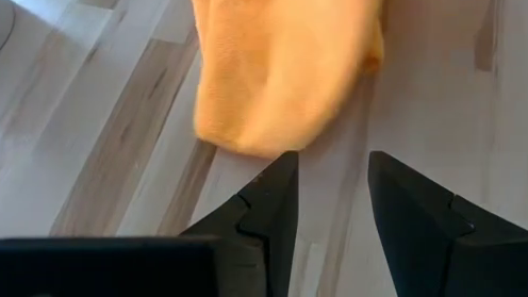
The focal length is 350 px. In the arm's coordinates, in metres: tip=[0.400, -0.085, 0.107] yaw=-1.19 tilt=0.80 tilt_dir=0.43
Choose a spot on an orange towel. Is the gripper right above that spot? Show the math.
Orange towel: at (297, 51)
Going straight down, the gripper lands at: (334, 221)
Offset right in the image ≈ -0.022 m
Offset up in the image ≈ 0.105 m
Image right, in the arm's axes = (cos(yaw), sin(yaw)) = (cos(-1.19), sin(-1.19)) = (0.372, -0.928)
Image up, in the arm's axes = (-sin(yaw), cos(yaw)) = (0.928, 0.372)
Move = offset right * image right + offset up * image up = -0.022 * (0.372, -0.928) + 0.105 * (0.928, 0.372) = (0.089, 0.059) m
New position = tip + move = (0.400, -0.085) + (0.089, 0.059) = (0.489, -0.026) m
Length of the move = sqrt(0.089^2 + 0.059^2) = 0.107 m
Lined up (within 0.02 m)? 0.107 >= 0.02, so no
